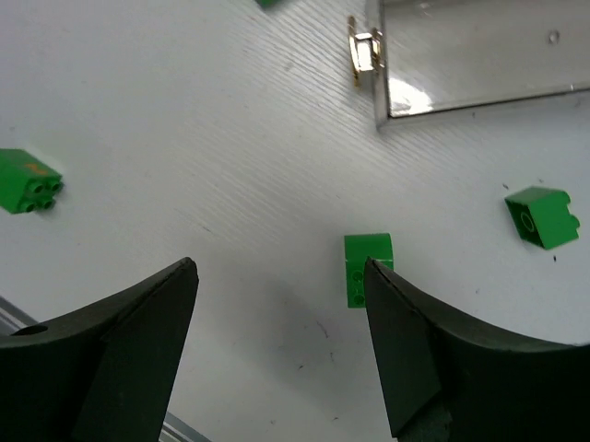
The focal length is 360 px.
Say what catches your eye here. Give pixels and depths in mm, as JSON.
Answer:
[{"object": "bin", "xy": [470, 55], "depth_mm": 226}]

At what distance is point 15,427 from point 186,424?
287mm

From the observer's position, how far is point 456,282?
0.831 feet

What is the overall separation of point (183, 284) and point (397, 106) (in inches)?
7.12

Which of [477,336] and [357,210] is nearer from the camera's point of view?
[477,336]

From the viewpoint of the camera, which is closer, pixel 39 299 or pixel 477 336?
pixel 477 336

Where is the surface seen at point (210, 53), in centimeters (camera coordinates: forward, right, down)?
(24.7, -5.8, -11.9)

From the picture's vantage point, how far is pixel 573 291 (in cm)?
24.4

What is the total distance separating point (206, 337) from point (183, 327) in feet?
0.538

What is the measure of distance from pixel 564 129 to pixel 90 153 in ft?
1.083

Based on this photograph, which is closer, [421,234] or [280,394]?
[421,234]

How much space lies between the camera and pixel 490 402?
0.058 metres

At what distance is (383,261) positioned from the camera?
0.236 metres

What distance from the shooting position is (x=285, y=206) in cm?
26.0

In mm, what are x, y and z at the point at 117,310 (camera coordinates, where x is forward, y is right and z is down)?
(89, -44, 21)

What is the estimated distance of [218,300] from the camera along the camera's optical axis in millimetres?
280

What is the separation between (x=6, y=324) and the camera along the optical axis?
1.027ft

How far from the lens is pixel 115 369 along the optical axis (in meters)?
0.082
